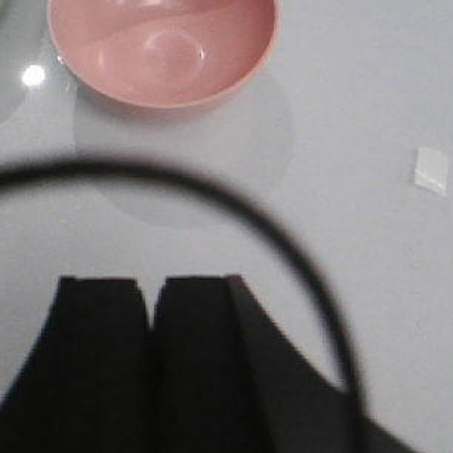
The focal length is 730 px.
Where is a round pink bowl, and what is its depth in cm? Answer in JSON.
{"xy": [163, 8], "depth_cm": 47.6}
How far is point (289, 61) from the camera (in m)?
0.47
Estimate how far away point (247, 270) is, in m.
0.41
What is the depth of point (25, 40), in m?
0.48
